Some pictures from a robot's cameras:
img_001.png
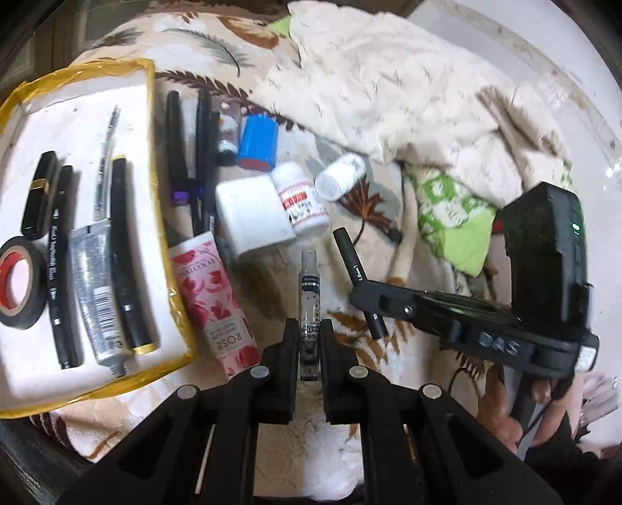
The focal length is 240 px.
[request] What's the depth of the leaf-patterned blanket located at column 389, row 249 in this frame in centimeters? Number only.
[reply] 25.0
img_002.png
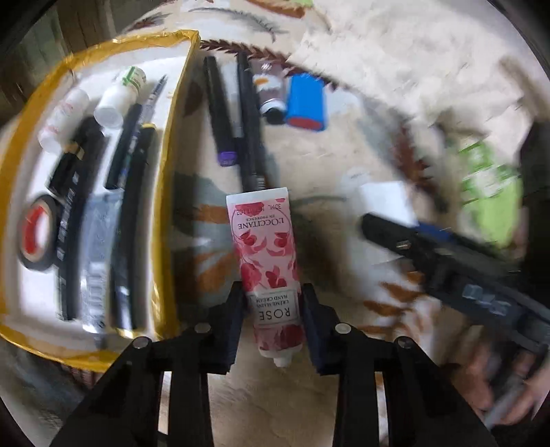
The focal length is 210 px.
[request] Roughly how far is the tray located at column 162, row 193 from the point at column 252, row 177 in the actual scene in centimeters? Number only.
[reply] 6.1
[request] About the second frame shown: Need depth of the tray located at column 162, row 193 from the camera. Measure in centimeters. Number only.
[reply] 10.5
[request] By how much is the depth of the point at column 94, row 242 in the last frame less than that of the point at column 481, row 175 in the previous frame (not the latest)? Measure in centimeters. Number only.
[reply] 14.3
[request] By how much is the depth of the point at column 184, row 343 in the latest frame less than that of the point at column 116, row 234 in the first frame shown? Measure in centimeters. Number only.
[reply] 5.3
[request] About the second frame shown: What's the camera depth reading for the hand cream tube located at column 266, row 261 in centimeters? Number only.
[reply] 11.2
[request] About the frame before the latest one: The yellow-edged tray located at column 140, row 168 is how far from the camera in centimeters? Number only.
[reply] 14.5
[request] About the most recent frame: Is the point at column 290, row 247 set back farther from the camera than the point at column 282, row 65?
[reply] no
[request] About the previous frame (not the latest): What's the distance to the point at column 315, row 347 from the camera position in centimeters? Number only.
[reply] 10.8
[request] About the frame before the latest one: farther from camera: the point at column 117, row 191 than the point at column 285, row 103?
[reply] no
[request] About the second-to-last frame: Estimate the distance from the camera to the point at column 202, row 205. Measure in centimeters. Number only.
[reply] 16.0
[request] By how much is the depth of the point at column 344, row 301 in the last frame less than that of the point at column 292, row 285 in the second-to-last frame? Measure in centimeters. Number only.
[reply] 4.3
